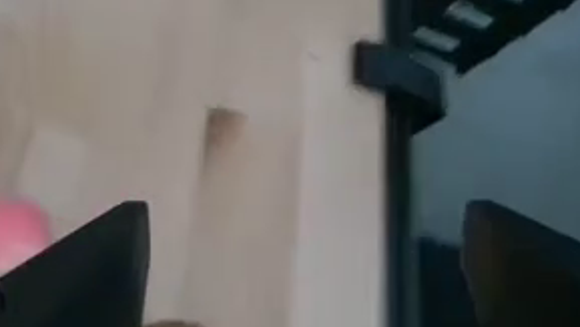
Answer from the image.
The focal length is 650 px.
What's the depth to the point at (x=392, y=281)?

Maybe 29.5 centimeters.

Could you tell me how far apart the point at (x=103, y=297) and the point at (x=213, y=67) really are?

About 21.8 centimeters.

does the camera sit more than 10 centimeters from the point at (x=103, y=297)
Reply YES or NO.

NO

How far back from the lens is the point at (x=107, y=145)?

Close to 25.2 centimeters.

